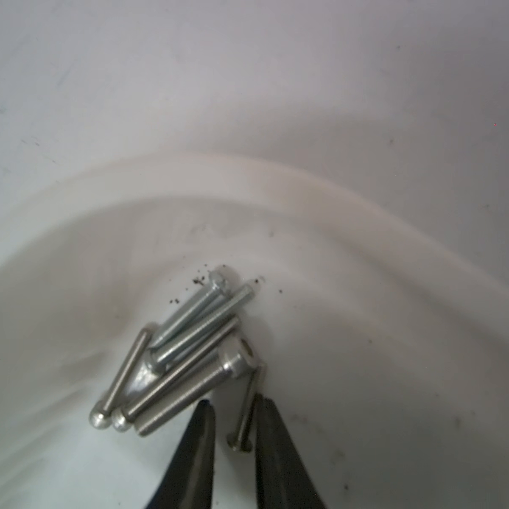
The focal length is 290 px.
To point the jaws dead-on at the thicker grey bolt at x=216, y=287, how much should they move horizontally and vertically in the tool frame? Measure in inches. 0.2 left and 1.4 up
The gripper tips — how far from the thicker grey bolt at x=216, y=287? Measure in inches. 1.6
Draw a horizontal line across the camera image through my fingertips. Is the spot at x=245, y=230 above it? yes
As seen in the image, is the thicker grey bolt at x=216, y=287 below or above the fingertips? above
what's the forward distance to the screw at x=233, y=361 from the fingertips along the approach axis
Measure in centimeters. 0.7
